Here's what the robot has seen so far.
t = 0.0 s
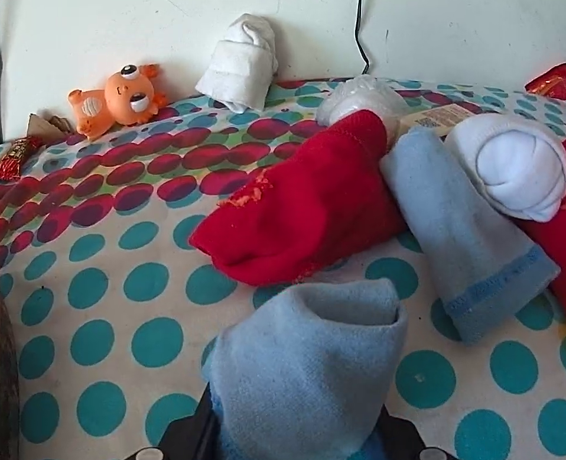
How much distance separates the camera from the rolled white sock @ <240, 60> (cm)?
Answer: approximately 26.5 cm
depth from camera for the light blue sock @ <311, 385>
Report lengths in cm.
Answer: approximately 7.6 cm
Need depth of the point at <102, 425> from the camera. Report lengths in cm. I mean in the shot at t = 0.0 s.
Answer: approximately 11.6 cm
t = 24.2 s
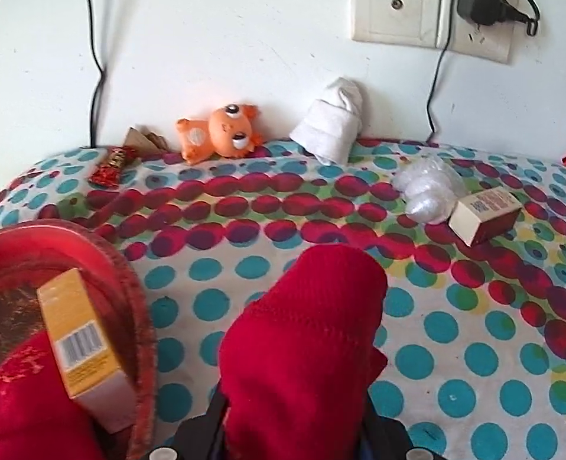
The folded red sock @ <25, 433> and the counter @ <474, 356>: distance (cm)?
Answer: approximately 25.5 cm
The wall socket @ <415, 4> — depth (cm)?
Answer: approximately 28.2 cm
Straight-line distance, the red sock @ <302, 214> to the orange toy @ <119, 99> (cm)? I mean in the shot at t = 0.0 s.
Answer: approximately 23.1 cm
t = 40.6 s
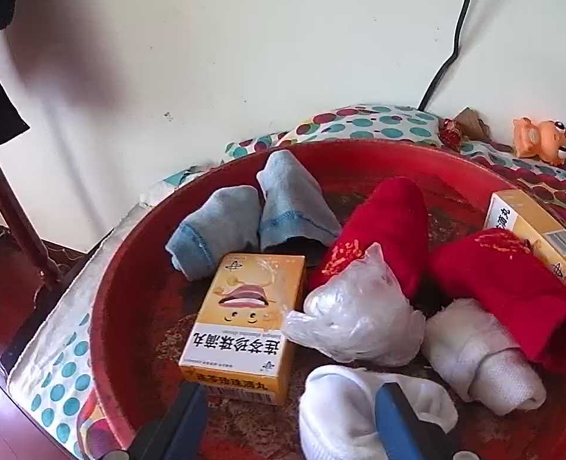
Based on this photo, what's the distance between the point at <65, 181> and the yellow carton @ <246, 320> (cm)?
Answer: approximately 103.6 cm
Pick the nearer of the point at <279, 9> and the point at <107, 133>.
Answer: the point at <279, 9>
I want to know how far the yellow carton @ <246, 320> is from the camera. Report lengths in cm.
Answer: approximately 18.3 cm
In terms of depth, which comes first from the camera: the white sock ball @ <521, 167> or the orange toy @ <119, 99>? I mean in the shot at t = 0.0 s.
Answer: the white sock ball
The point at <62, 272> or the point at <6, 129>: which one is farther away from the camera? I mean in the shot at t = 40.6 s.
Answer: the point at <62, 272>
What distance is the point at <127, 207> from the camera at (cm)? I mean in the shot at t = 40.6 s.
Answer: approximately 89.3 cm
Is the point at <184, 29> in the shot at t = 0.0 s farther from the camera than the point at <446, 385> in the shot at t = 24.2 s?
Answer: yes
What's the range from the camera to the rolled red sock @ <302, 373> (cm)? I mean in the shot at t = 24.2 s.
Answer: approximately 8.5 cm
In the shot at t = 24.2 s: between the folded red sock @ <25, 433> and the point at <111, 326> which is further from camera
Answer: the point at <111, 326>
